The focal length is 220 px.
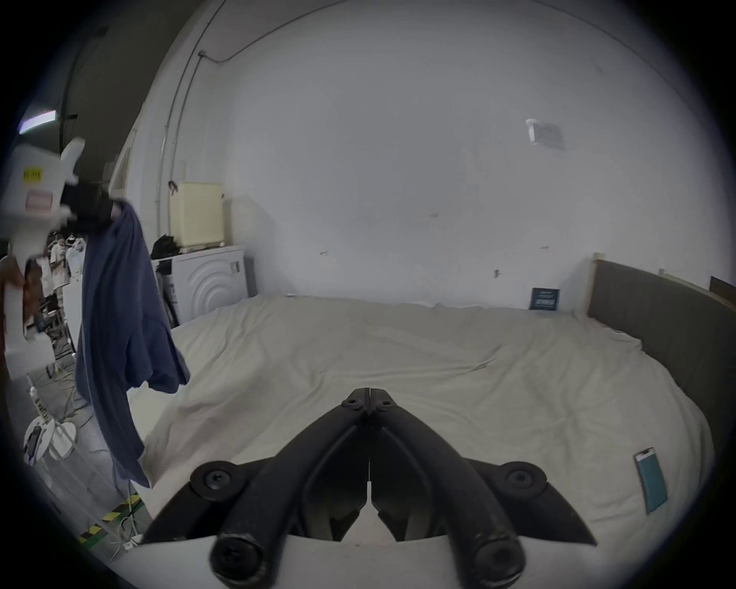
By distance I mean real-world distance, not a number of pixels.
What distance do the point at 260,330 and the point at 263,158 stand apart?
1275mm

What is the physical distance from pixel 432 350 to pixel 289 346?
1.457 feet

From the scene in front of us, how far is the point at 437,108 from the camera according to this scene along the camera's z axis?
2.796ft

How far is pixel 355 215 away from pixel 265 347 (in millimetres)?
847

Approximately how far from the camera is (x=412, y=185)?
1024mm

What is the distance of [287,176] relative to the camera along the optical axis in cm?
124.1

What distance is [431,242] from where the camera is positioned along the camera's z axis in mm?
1070

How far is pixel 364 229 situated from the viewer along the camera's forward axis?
1.17m

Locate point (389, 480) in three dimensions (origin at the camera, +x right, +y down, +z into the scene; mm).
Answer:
(9, 79, 71)

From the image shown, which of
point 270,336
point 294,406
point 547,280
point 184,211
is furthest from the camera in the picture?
point 184,211

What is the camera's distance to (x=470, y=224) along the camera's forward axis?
3.228ft

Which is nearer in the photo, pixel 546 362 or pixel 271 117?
pixel 546 362

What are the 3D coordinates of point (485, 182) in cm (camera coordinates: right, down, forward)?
(58.8, -56.5, 90.0)

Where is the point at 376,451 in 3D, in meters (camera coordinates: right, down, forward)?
(0.004, 0.072, 0.084)

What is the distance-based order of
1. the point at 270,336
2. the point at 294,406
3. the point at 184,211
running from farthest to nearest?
the point at 184,211, the point at 270,336, the point at 294,406

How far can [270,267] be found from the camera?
1463 millimetres

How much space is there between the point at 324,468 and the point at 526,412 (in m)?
0.49

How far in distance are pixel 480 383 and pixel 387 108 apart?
1.36 meters

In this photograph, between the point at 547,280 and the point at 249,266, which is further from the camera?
the point at 249,266

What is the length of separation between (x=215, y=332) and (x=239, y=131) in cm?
166.5

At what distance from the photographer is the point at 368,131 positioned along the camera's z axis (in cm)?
100.9

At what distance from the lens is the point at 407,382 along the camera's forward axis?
0.49 metres

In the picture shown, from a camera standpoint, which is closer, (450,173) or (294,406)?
(294,406)
